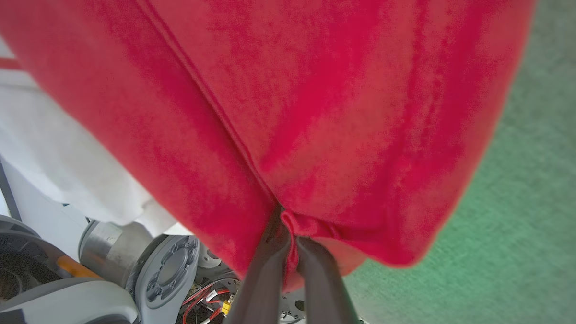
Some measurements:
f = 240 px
* **distant one of point [100, 257], point [488, 275]:** point [100, 257]
* **distant one of point [390, 287], point [515, 248]:** point [390, 287]
* **depth reading for point [481, 292] (inches):** 3.1
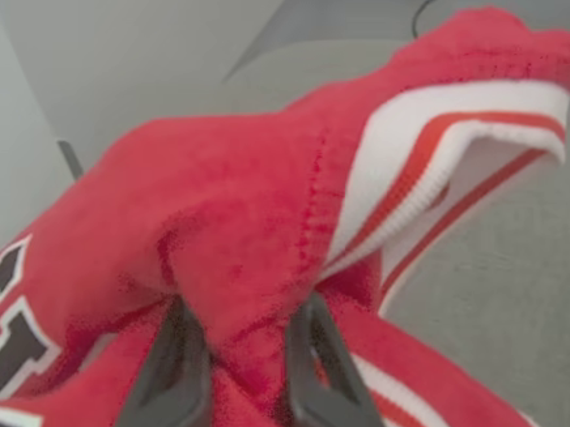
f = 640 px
* **distant one of point [119, 77], point [417, 316]:** point [119, 77]
* **distant one of point [25, 9], point [548, 413]:** point [25, 9]
* **depth reading for point [493, 306] (inches):** 12.8
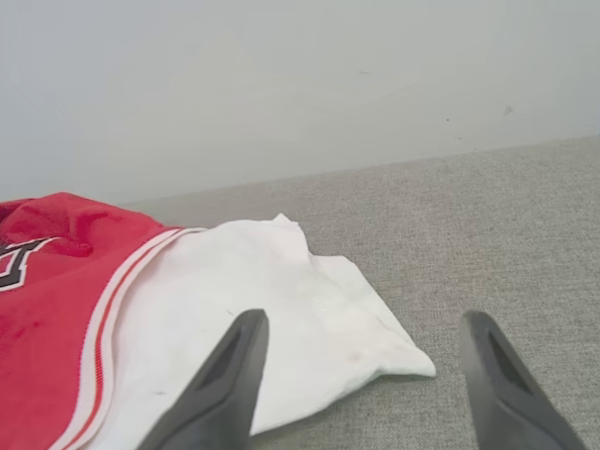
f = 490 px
* **distant one of the pale wall at [172, 33], the sleeve at [294, 326]:** pale wall
* **distant one of point [216, 88], point [346, 426]:** point [216, 88]
* **depth reading for point [306, 49] (inches):** 18.5
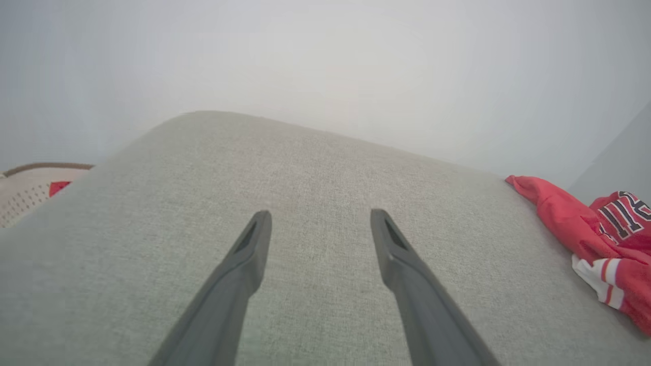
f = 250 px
* **distant one of point [544, 28], point [518, 350]:** point [544, 28]
* **distant one of point [466, 155], point [312, 227]:** point [466, 155]
* **depth reading for point [482, 102] (inches):** 21.1
